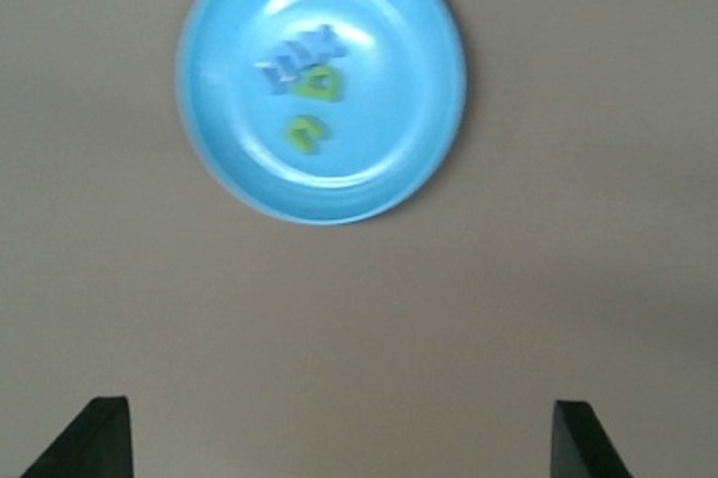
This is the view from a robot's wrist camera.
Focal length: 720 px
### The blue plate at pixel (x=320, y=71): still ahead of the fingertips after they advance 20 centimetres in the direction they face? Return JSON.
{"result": true}

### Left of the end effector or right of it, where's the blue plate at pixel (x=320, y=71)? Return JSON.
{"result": "left"}

